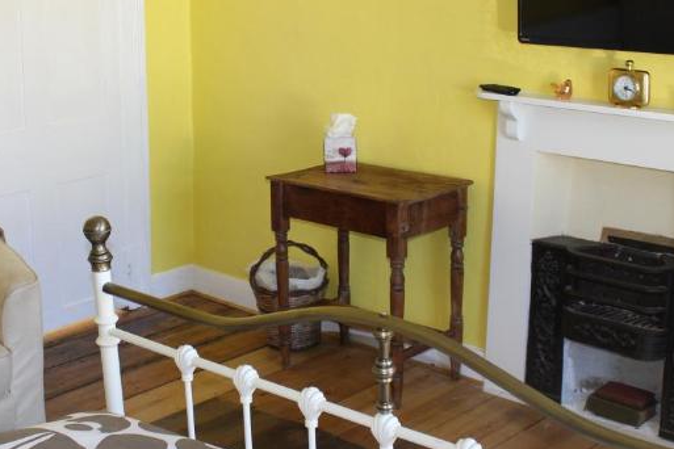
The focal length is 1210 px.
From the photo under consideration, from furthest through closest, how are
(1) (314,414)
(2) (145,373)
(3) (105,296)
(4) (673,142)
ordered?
(2) (145,373)
(4) (673,142)
(3) (105,296)
(1) (314,414)

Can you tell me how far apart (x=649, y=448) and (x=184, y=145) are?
12.1ft

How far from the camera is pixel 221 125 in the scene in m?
5.37

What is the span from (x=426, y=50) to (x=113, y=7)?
1403 mm

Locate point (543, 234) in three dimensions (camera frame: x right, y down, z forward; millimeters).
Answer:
(734, 33, 4395)

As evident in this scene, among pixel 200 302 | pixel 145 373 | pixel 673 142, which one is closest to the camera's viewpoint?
pixel 673 142

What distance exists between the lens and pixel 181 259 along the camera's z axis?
561 cm

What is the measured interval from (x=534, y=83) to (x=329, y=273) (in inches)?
51.8

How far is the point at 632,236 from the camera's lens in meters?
4.23

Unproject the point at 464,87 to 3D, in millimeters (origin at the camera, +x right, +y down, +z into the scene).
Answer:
(466, -505, 4462)

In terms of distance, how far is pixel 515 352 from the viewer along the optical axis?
14.7 feet

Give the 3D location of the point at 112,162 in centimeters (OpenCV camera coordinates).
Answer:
(-97, -27, 518)

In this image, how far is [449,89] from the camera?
177 inches

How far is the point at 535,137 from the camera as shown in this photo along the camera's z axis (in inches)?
168

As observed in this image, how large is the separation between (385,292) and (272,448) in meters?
1.09

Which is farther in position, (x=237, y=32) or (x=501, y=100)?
(x=237, y=32)

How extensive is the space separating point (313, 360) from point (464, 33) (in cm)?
141

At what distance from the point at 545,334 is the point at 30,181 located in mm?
2126

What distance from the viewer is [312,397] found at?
253 centimetres

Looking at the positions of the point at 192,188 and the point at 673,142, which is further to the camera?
the point at 192,188

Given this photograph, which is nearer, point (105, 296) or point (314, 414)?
point (314, 414)

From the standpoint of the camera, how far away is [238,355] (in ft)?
15.9

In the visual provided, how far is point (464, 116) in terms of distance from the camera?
4487 mm
